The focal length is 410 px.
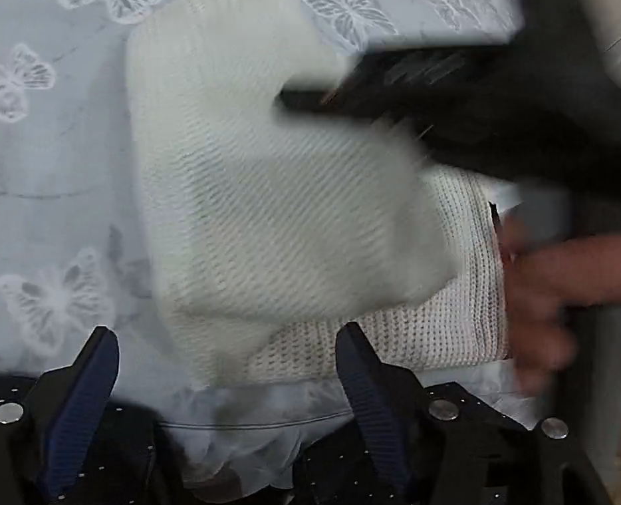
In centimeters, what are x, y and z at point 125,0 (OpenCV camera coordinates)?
(-16.4, -23.8, 30.4)

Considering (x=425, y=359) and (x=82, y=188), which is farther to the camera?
(x=425, y=359)

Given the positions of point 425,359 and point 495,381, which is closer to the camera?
point 425,359

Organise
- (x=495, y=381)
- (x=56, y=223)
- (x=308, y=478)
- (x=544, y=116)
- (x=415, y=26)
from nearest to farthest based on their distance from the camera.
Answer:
(x=544, y=116) → (x=56, y=223) → (x=308, y=478) → (x=495, y=381) → (x=415, y=26)

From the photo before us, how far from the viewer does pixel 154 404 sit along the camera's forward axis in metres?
0.226

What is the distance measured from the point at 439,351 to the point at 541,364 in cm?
14.8

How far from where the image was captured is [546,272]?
0.418ft

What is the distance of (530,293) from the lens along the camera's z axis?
13.2 centimetres

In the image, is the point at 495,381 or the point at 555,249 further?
the point at 495,381

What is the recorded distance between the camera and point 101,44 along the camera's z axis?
0.278 m

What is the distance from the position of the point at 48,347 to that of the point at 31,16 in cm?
28.9

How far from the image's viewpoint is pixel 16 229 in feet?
0.689

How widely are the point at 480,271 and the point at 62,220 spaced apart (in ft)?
1.034

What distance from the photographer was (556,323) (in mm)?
126

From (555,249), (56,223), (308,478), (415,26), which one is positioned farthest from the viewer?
(415,26)

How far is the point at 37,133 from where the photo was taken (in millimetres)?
234

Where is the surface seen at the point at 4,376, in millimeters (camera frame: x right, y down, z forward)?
(-173, 78, 183)

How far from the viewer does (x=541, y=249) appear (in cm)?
13.1

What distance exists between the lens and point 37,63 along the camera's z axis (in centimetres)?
24.7

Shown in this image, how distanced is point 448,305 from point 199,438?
0.196 metres

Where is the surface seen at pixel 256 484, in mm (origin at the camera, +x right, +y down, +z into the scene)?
(-33, 182, 282)

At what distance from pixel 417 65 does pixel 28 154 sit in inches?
9.97

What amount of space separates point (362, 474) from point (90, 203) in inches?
10.36
